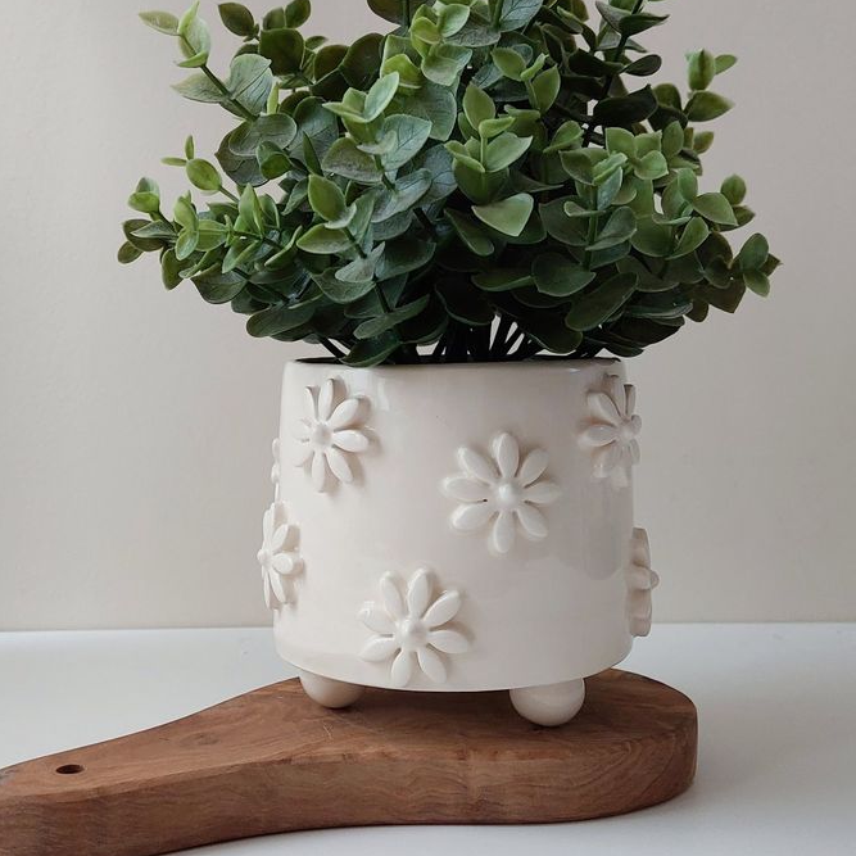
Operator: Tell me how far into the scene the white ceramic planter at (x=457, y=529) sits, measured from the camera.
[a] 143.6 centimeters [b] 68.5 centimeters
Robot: [b] 68.5 centimeters
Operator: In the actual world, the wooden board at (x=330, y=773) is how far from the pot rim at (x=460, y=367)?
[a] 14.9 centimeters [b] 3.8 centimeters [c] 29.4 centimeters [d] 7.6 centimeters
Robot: [a] 14.9 centimeters
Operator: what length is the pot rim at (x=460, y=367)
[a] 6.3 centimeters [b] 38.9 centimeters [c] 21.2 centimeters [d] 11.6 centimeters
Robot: [d] 11.6 centimeters
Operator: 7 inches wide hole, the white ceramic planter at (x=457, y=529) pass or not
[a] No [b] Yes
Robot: [b] Yes
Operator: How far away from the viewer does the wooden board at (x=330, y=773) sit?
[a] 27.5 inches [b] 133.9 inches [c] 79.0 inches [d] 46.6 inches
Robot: [a] 27.5 inches
